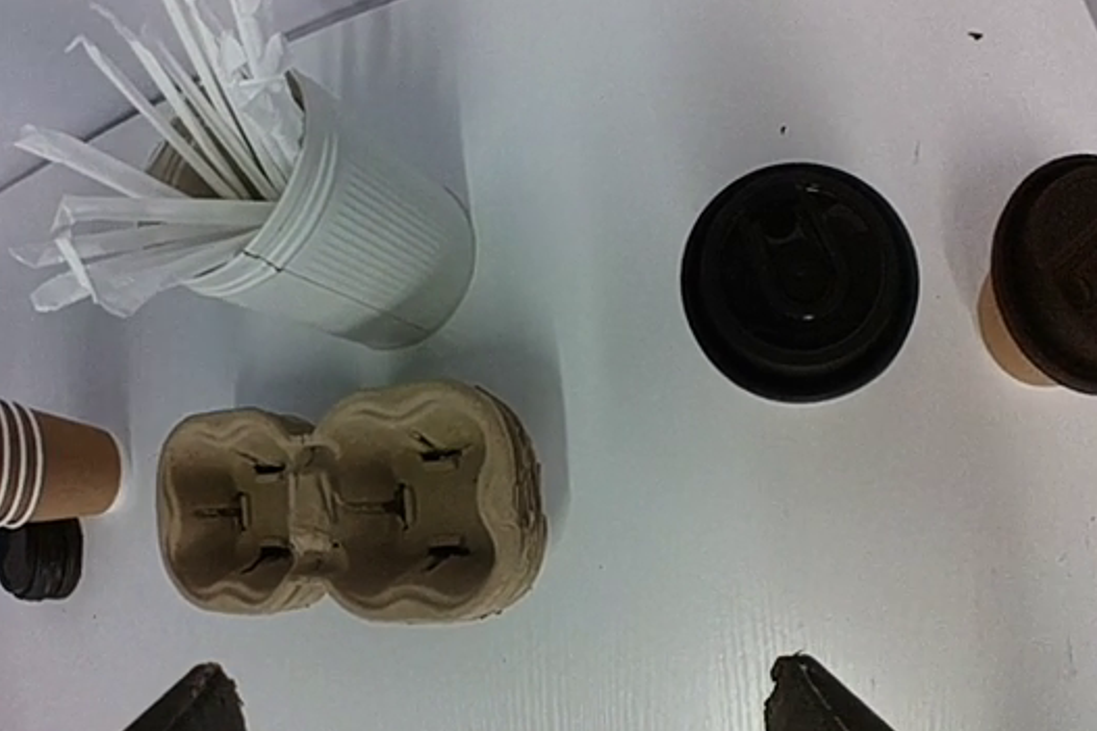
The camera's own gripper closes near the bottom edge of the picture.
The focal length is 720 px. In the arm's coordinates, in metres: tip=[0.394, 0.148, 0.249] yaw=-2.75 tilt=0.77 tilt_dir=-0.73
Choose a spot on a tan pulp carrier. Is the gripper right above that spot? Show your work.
Tan pulp carrier: pixel (352, 502)
Going straight down, the gripper lands at: (709, 558)
Gap right in the picture ≈ -0.156 m
Gap up in the picture ≈ 0.030 m
Picture right, in the arm's axes = (cos(yaw), sin(yaw)) = (cos(-2.75), sin(-2.75)) = (-0.924, -0.382)
Picture up, in the arm's axes = (-sin(yaw), cos(yaw)) = (0.382, -0.924)
Move = gap right * picture right + gap up * picture up = -0.156 * (-0.924, -0.382) + 0.030 * (0.382, -0.924) = (0.156, 0.032) m
Target = tip + move = (0.394, 0.148) + (0.156, 0.032) = (0.550, 0.180) m
Length of the move = sqrt(0.156^2 + 0.032^2) = 0.159 m
Lined up (within 0.02 m)? 0.159 >= 0.02, so no
